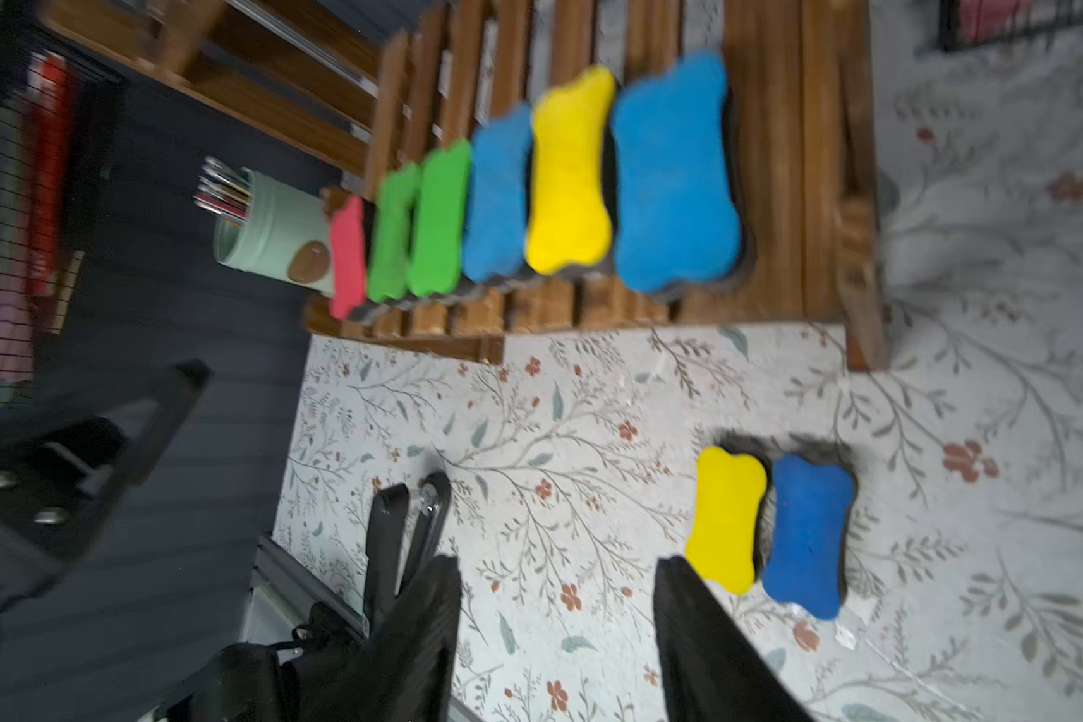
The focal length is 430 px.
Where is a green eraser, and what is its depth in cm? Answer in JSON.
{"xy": [434, 273], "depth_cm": 20.3}
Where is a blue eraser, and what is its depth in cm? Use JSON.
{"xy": [817, 491], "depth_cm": 21.9}
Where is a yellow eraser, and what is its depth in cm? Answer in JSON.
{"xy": [720, 541], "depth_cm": 24.4}
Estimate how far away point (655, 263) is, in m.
0.133
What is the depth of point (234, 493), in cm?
62.4
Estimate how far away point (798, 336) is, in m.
0.255
